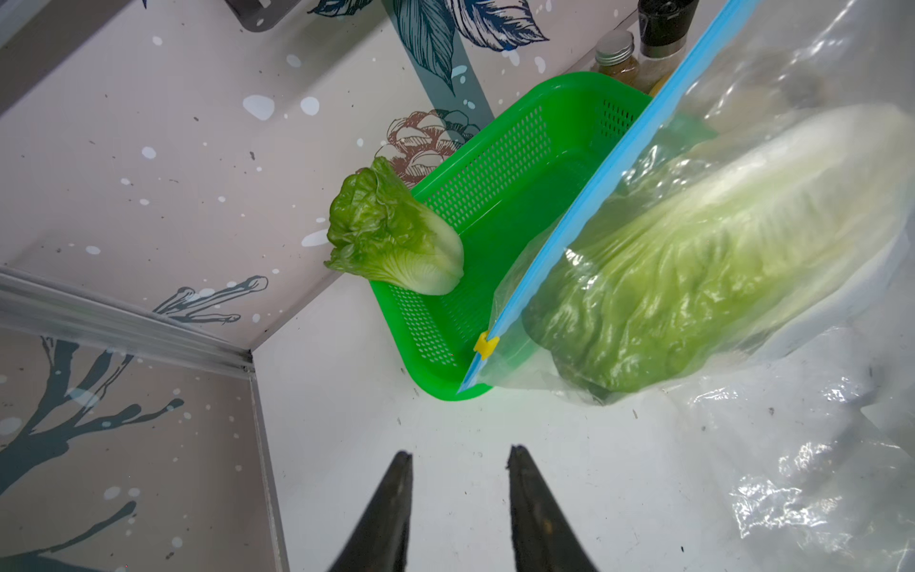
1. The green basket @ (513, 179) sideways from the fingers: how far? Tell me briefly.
It's 8.6 centimeters to the right.
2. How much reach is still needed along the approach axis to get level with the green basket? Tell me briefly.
About 42.8 centimeters along the axis.
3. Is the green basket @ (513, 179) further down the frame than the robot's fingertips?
No.
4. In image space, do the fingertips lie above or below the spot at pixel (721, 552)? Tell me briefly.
In the image, the fingertips are above the spot at pixel (721, 552).
